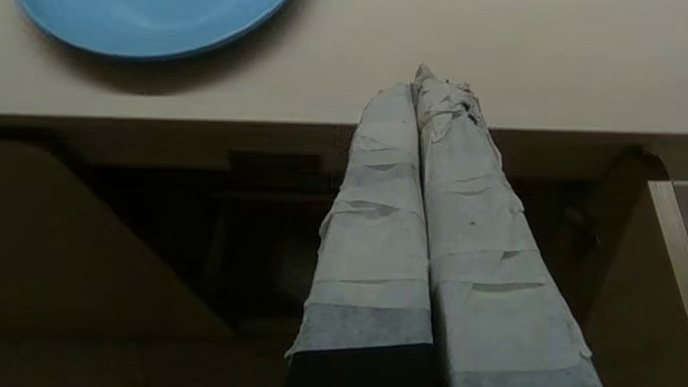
Q1. the depth at the spot at pixel (x=618, y=99)? Answer in mm.
A1. 375 mm

Q2. Find which of the spot at pixel (x=296, y=93) and the spot at pixel (x=626, y=356) lies farther from the camera.
A2. the spot at pixel (x=626, y=356)

Q3. In this image, is the spot at pixel (x=557, y=116) over 900 mm away from the camera? Return a boolean.
A3. false

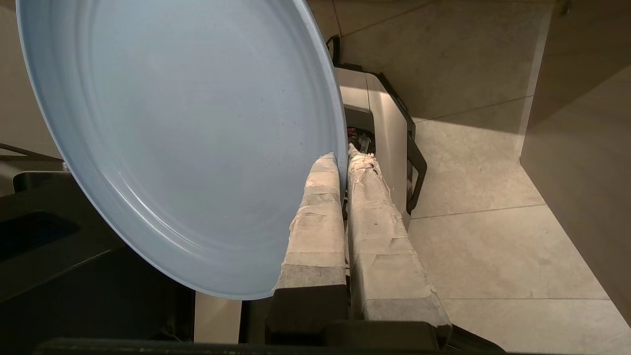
Q4. the depth at the spot at pixel (x=537, y=307)? Answer in mm.
A4. 1097 mm

Q5. Find which of the spot at pixel (x=463, y=17) and the light-blue dish at (x=182, y=137) lies farther from the camera.
A5. the spot at pixel (x=463, y=17)

Q6. In this image, is the spot at pixel (x=511, y=244) over 500 mm away from the camera? Return a boolean.
A6. true

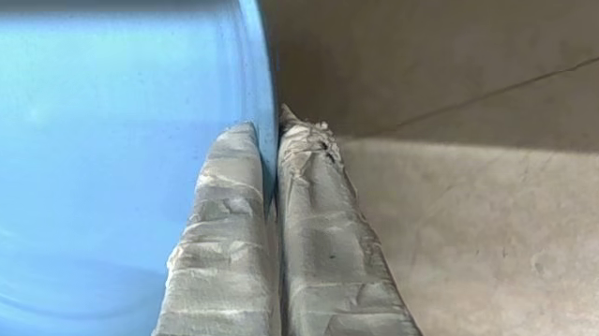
Q7. the depth at the spot at pixel (x=389, y=2)? Answer in mm.
A7. 612 mm

Q8. In this image, is the spot at pixel (x=424, y=16) over 290 mm away from the camera? Return a boolean.
A8. true

